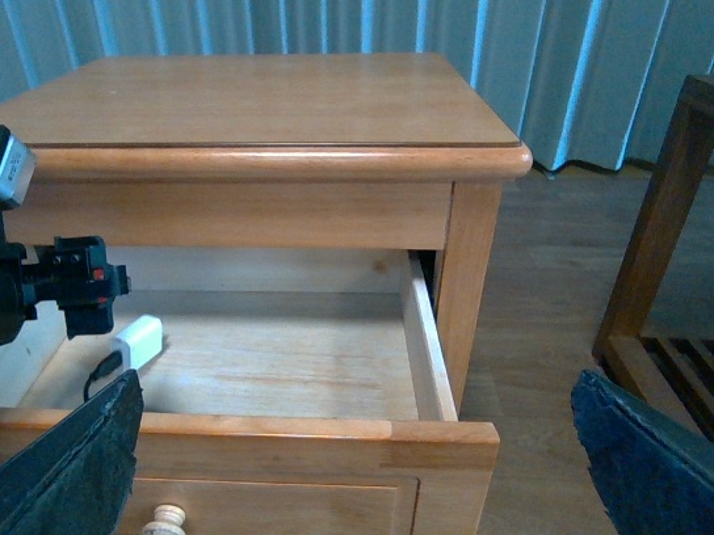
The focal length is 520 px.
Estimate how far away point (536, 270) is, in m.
1.171
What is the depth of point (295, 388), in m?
0.443
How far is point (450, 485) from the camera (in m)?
0.284
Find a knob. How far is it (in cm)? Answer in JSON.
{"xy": [163, 534], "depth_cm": 29.3}
